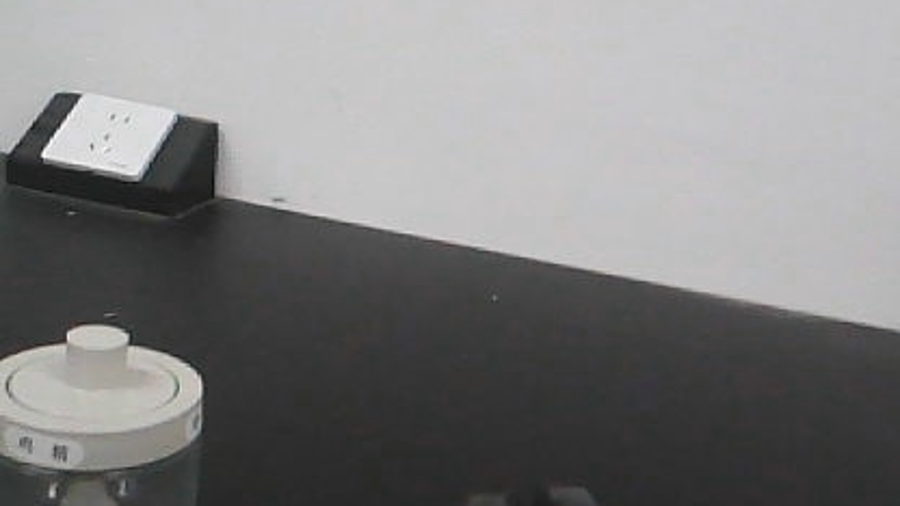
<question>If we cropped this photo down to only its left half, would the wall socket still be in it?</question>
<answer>yes</answer>
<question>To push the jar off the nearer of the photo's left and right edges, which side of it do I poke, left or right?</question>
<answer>right</answer>
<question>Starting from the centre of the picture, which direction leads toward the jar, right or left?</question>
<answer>left</answer>
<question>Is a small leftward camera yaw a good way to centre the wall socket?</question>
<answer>yes</answer>
